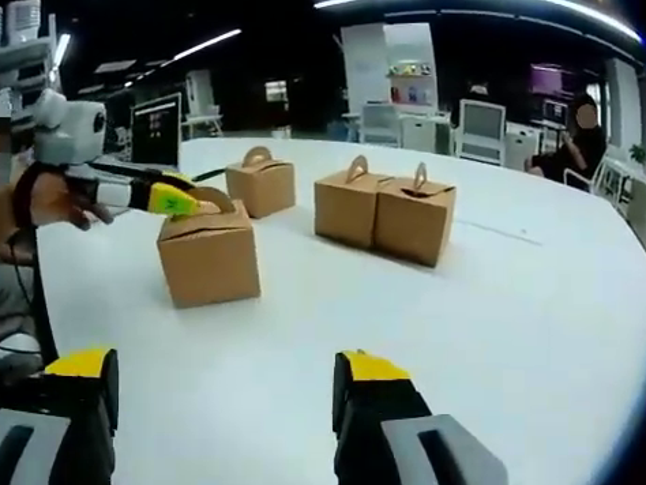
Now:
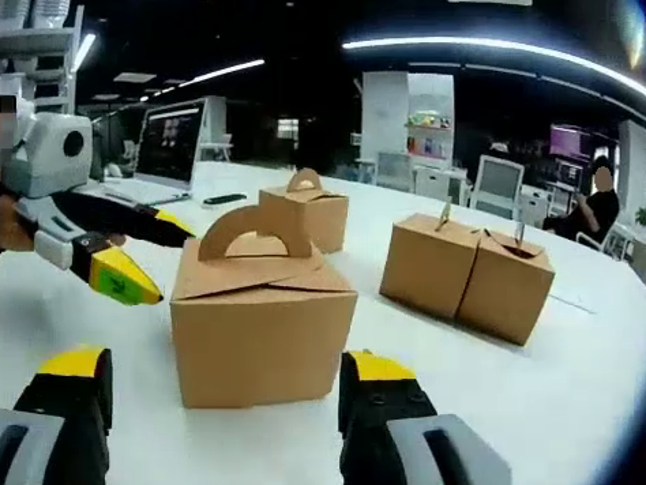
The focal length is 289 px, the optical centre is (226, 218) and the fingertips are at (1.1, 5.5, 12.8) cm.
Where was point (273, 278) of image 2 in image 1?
[207, 225]
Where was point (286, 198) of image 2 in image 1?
[241, 171]
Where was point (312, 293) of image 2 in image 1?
[226, 230]
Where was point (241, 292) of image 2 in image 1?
[191, 233]
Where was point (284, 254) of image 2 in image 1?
[218, 212]
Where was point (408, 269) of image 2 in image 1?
[329, 213]
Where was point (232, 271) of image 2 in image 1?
[188, 224]
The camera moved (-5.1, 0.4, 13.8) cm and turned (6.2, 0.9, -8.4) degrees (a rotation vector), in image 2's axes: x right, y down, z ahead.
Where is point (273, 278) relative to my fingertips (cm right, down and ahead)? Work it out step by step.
Same point in image 1: (207, 225)
Lens distortion: small
Without the rotation = (207, 225) rotated by (-6.2, -0.9, 8.4) degrees = (199, 253)
Parallax in x = 199 − 273 = -74 px
Pixels from centre = 199 − 226 = -27 px
Depth = (focal length × move right − pixels from centre × move ahead) / parallax = (289 × (-5.1) − (-27) × 13.8) / (-74) = (-1473.9 − (-372.6)) / (-74) = -1101.3 / (-74) = 14.9 cm
Right of the camera = (x − centre x) × depth / focal length = (273 − 226) × 14.9 / 289 = 2.4 cm
Down from the camera = (y − centre y) × depth / focal length = (278 − 218) × 14.9 / 289 = 3.1 cm
Offset = (right, down, depth) − fingertips = (2.4, 3.1, 14.9) − (1.1, 5.5, 12.8) = (1.3, -2.4, 2.1) cm
Between the fingers? no
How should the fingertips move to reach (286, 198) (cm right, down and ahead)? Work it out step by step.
Same point in image 1: (241, 171)
Lens distortion: small
Without the rotation = (241, 171) rotated by (-6.2, -0.9, 8.4) degrees = (241, 205)
Parallax in x = 241 − 286 = -45 px
Pixels from centre = 241 − 226 = 15 px
Depth = (focal length × move right − pixels from centre × move ahead) / parallax = (289 × (-5.1) − 15 × 13.8) / (-45) = (-1473.9 − 207) / (-45) = -1680.9 / (-45) = 37.4 cm
Right of the camera ≈ 7.9 cm
Down from the camera ≈ -2.7 cm
Offset = (right, down, depth) − fingertips = (7.9, -2.7, 37.4) − (1.1, 5.5, 12.8) = (6.8, -8.2, 24.6) cm
Between the fingers? no
